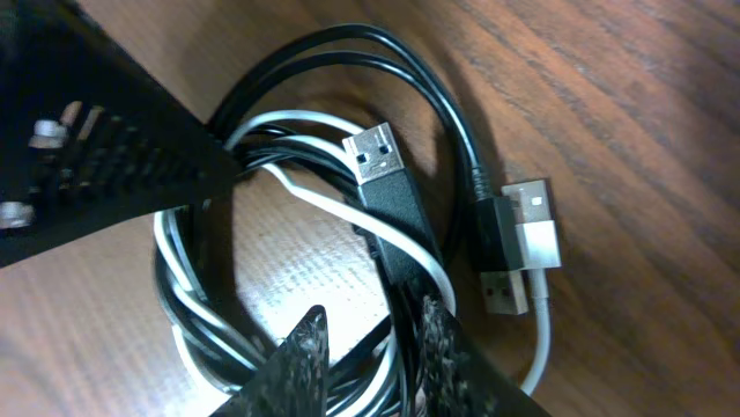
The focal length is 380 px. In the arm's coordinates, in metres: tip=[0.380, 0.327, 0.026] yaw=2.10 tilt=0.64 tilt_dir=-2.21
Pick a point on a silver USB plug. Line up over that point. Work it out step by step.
Silver USB plug: pixel (371, 148)
Where the gripper would land: (384, 331)
Error right in the picture ≈ -0.002 m
Error up in the picture ≈ 0.054 m
Picture right, in the arm's axes = (cos(yaw), sin(yaw)) = (cos(2.10), sin(2.10)) = (-0.505, 0.863)
Picture up, in the arm's axes = (-sin(yaw), cos(yaw)) = (-0.863, -0.505)
Move = error right × picture right + error up × picture up = -0.002 × (-0.505, 0.863) + 0.054 × (-0.863, -0.505) = (-0.046, -0.029) m
Target = tip + move = (0.380, 0.327) + (-0.046, -0.029) = (0.334, 0.298) m
Distance to move = √((-0.046)² + (-0.029)²) = 0.054 m
Lined up before the move (within 0.02 m)? 0.054 ≥ 0.02, so no
